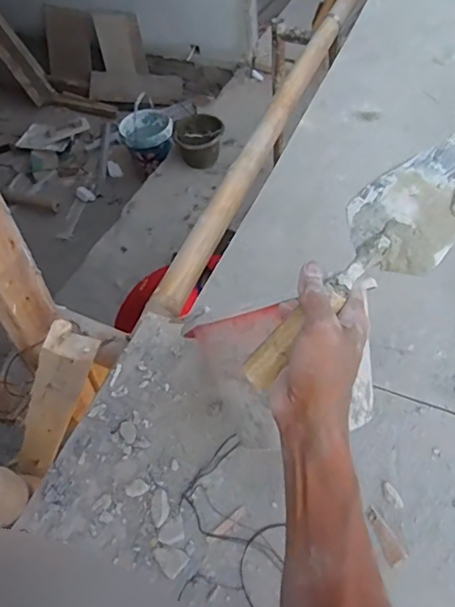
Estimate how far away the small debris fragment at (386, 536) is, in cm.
61.9
